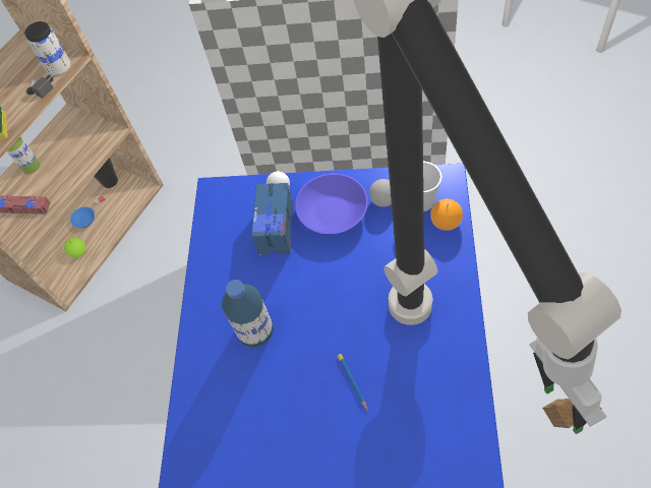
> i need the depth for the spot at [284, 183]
135 cm
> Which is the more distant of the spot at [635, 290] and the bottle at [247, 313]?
the spot at [635, 290]
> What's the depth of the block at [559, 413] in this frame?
91 cm
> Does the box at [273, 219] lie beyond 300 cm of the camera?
no
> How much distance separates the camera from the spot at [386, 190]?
134 cm
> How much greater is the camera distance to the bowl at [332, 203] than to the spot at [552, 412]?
45 cm
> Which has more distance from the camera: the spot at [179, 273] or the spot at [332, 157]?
the spot at [179, 273]
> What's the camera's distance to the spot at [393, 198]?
95 cm
